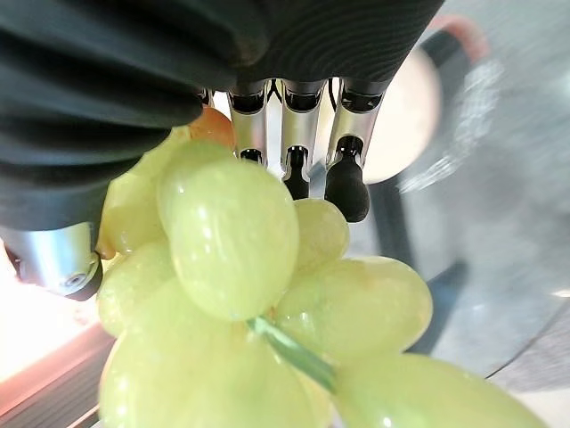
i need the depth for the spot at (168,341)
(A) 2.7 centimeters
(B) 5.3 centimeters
B

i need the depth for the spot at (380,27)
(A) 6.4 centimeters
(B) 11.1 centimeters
A

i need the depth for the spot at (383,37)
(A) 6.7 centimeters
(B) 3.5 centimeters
A

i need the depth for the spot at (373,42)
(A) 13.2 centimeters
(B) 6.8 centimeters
B

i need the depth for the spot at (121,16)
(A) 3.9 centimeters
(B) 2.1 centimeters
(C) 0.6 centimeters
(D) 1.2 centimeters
A

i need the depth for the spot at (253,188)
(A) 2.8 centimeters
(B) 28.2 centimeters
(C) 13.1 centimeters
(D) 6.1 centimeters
D

